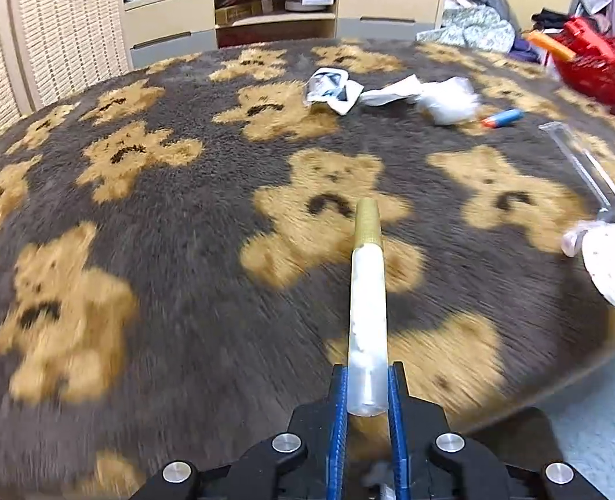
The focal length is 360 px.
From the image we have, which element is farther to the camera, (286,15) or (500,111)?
(286,15)

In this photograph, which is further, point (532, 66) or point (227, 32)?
point (227, 32)

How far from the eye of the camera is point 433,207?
8.46 inches

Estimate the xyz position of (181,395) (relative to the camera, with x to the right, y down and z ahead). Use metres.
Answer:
(-0.057, 0.061, 0.139)

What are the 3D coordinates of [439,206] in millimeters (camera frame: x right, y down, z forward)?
(82, -29, 215)

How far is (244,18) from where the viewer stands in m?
1.299

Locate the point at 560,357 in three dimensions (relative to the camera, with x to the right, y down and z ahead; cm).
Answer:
(12.9, 5.4, 14.5)

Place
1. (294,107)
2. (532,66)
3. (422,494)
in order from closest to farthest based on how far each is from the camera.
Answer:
(422,494), (294,107), (532,66)

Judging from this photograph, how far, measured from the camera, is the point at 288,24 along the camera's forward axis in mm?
1369

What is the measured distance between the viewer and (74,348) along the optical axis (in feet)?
0.508

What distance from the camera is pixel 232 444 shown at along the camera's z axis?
127 millimetres

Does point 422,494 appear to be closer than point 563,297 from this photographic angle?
Yes

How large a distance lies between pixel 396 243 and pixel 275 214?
0.239 ft

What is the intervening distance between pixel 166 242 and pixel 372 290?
128 millimetres

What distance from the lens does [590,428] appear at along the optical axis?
42.1cm

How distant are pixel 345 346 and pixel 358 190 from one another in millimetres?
111

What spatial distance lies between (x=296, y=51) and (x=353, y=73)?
0.124m

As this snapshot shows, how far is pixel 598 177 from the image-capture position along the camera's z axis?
249 millimetres

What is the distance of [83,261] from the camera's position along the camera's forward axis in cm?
19.5

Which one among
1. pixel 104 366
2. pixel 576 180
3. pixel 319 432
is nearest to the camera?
pixel 319 432

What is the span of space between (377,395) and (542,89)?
532 mm

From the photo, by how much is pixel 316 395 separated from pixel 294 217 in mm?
107

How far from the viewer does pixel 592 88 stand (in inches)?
16.86
